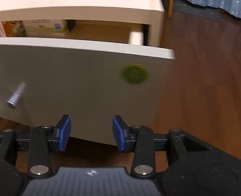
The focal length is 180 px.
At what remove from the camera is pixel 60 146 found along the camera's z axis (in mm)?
88

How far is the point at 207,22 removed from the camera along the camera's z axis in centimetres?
132.0

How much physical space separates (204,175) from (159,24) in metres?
0.23

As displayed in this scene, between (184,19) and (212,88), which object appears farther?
(184,19)

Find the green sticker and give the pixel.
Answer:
(134, 73)

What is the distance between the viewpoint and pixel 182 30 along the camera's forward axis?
1184 mm

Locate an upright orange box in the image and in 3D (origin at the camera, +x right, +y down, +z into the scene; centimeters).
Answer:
(14,29), at (-25.8, -16.4, 35.5)

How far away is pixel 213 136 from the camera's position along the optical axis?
2.109 feet

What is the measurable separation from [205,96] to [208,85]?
0.259 feet

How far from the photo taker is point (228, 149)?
1.965ft

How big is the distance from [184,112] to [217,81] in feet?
1.01

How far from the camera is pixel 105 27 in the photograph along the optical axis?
0.44m

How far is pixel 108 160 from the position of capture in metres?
0.56

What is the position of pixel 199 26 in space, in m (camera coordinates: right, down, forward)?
(0.654, -0.539, 1.245)

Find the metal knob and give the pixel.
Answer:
(15, 96)

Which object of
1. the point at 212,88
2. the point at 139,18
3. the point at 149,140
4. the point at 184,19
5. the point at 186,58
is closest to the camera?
the point at 149,140

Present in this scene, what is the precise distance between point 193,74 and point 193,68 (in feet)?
0.15

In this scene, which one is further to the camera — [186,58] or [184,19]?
[184,19]

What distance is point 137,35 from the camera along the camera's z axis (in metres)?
0.25

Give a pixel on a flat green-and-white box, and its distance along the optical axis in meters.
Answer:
(44,27), 0.390 meters

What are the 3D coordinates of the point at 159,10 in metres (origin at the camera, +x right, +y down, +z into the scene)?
(0.060, -0.121, 0.226)
